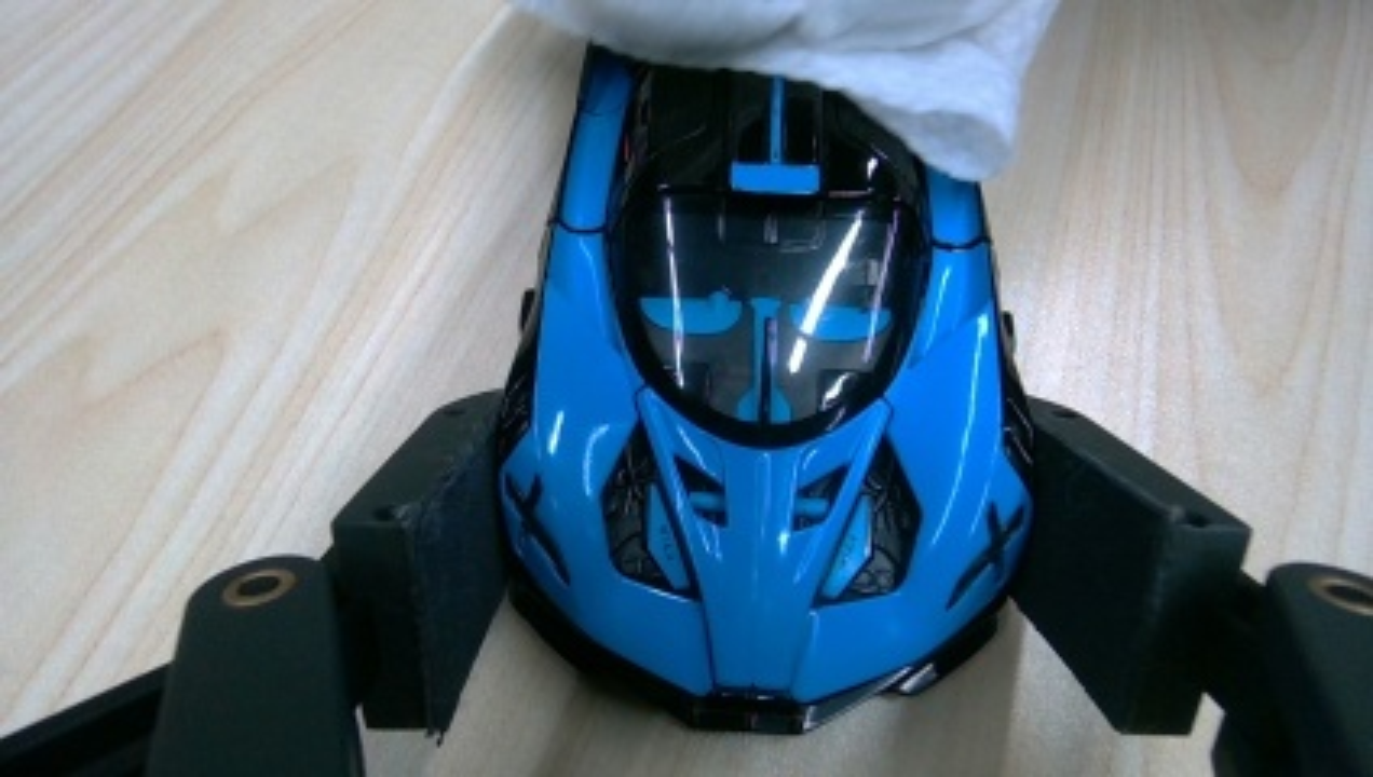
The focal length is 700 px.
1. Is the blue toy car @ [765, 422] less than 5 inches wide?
Yes.
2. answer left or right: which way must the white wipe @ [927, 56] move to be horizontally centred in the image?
Left.
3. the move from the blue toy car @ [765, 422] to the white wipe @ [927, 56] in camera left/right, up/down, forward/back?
Right 0.8 inches, then up 1.8 inches, then forward 0.4 inches.
